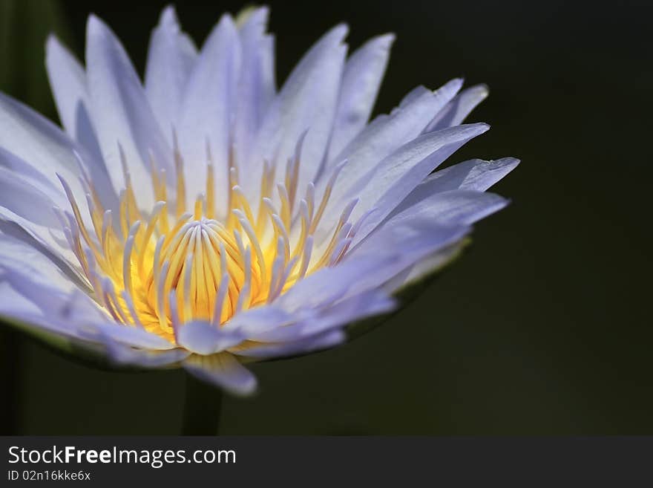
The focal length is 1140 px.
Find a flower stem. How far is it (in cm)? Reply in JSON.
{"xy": [201, 408], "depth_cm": 18.3}
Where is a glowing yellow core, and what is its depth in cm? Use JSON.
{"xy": [199, 249], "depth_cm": 20.2}
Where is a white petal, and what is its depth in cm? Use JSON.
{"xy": [211, 111], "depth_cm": 21.8}
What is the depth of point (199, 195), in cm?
21.5
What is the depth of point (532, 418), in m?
0.284
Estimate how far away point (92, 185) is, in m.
0.208
